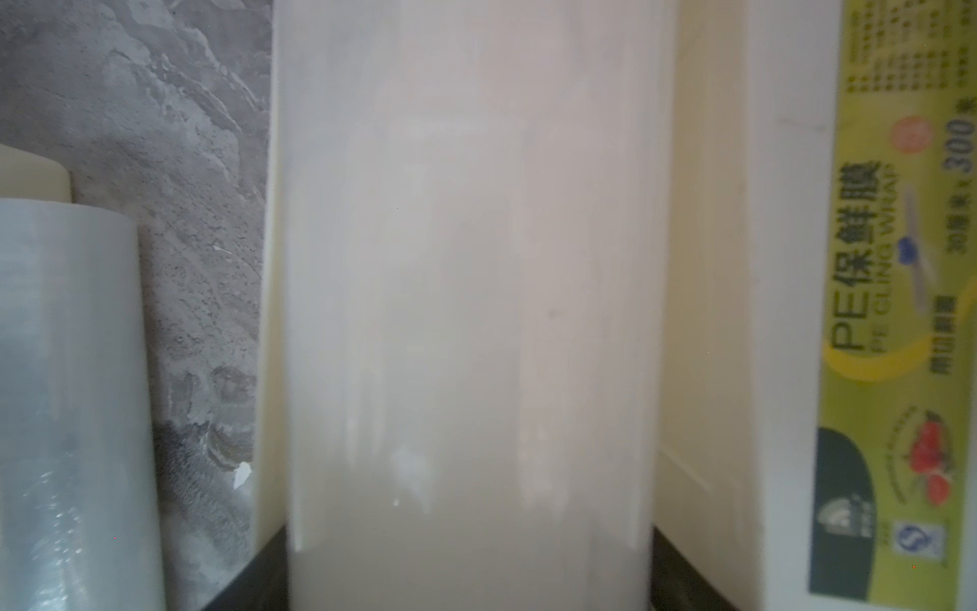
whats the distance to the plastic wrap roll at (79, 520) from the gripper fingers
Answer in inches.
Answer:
It's 5.5 inches.
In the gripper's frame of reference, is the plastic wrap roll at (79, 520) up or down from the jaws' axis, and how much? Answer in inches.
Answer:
Shift 1.2 inches down.
